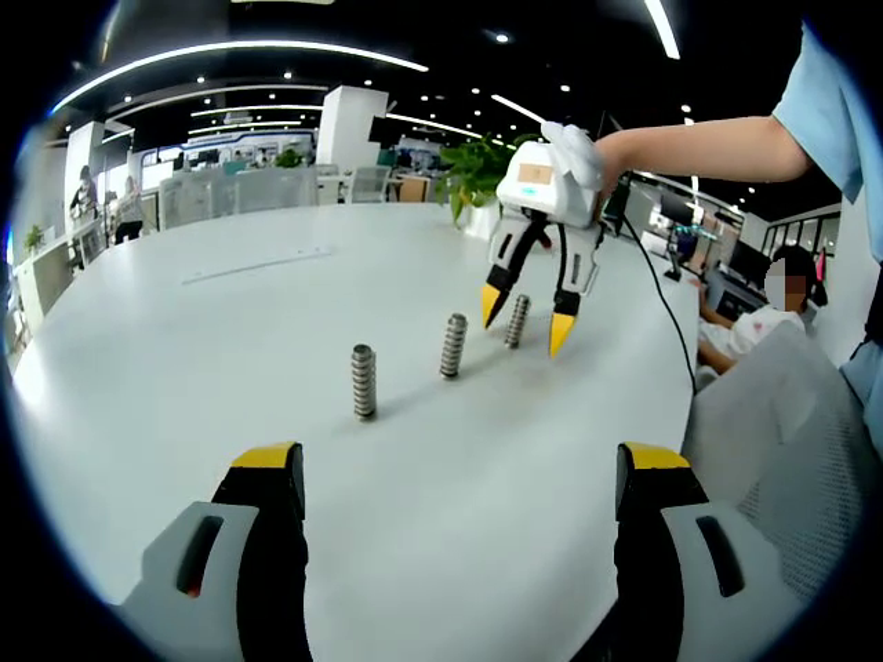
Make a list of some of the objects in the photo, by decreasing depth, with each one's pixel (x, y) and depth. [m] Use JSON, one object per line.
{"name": "black computer monitor", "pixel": [675, 208], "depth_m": 3.619}
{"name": "black computer monitor", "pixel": [385, 131], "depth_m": 3.167}
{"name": "grey mesh chair", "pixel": [369, 184], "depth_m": 2.873}
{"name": "green potted plant", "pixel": [290, 159], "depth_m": 2.409}
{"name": "grey mesh chair", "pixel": [264, 189], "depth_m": 0.833}
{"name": "green potted plant", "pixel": [478, 167], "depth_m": 0.622}
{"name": "metal spring", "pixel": [522, 305], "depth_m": 0.281}
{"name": "metal spring", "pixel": [454, 337], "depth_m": 0.226}
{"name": "metal spring", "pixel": [363, 359], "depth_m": 0.166}

